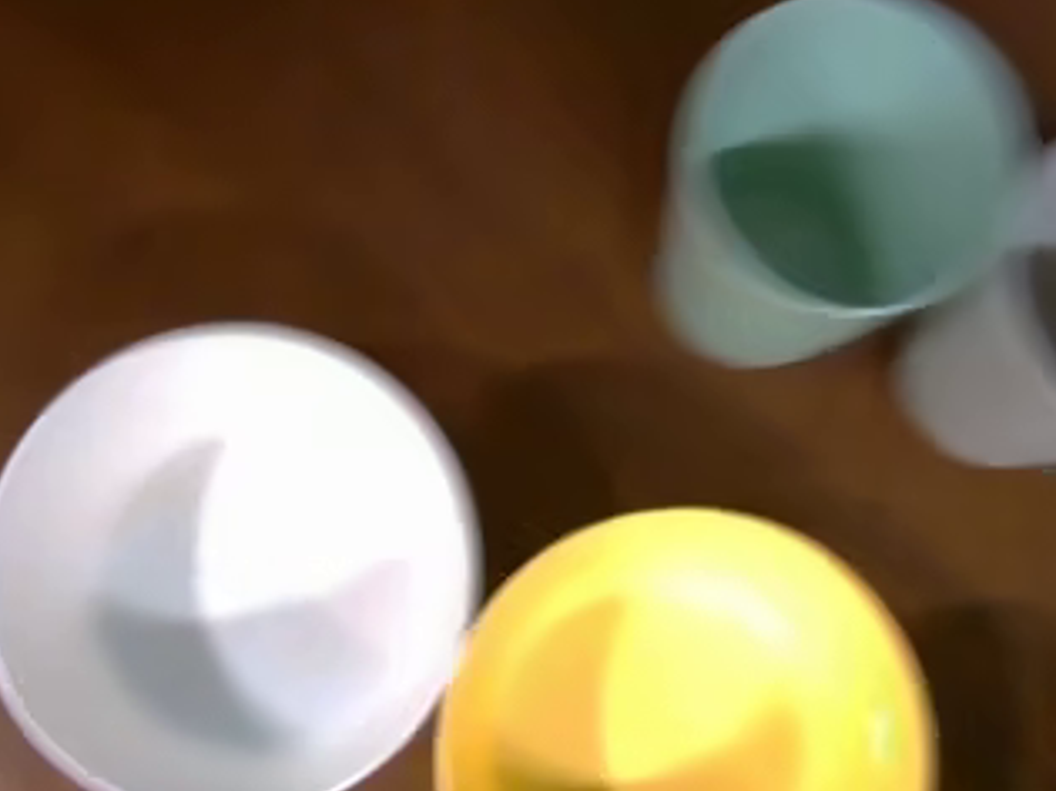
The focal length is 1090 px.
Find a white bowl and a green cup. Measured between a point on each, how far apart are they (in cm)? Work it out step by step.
White bowl: pixel (226, 541), depth ≈ 30.8 cm
Green cup: pixel (853, 135), depth ≈ 28.9 cm
Gap in the image plane ≈ 20.3 cm
Depth gap = 30.8 − 28.9 = 1.9 cm
Total distance = √(gap in the image plane² + depth gap²) = √(20.3² + 1.9²) = 20.4 cm
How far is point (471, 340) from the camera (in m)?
0.322
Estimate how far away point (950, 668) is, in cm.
31.7
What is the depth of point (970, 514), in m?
0.324
